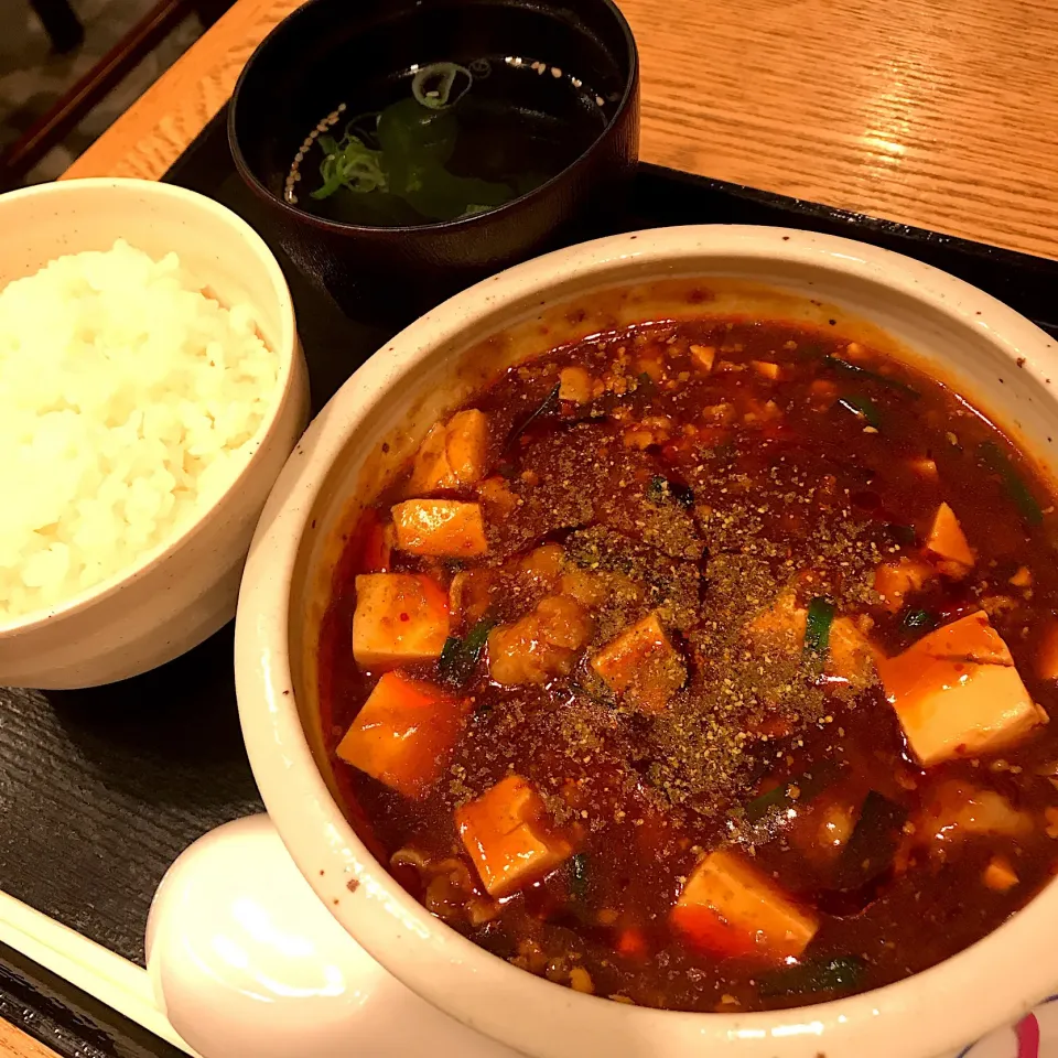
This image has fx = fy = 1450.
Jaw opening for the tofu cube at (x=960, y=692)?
3.4 centimeters
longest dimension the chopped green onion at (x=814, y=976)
2.1 centimeters
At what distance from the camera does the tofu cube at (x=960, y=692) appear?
30.2 centimeters
